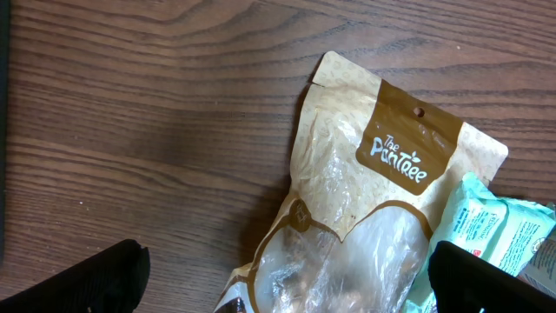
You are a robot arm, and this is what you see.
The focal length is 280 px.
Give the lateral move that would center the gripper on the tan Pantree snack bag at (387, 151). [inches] right by 2.8 in
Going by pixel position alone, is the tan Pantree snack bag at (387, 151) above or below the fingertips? above
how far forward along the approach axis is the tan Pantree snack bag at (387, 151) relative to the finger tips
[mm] around 95 mm
